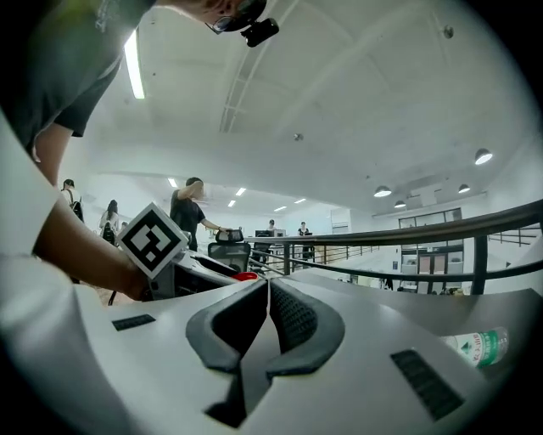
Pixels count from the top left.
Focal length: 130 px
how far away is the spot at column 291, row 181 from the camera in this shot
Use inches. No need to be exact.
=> 140in.
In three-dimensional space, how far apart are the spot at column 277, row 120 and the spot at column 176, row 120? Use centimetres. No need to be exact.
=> 231cm.
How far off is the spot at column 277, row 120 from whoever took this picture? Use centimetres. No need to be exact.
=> 257cm.
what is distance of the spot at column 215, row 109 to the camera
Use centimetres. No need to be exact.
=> 210cm.
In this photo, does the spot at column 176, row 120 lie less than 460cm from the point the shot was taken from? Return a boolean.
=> True
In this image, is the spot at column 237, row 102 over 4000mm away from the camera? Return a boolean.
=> False
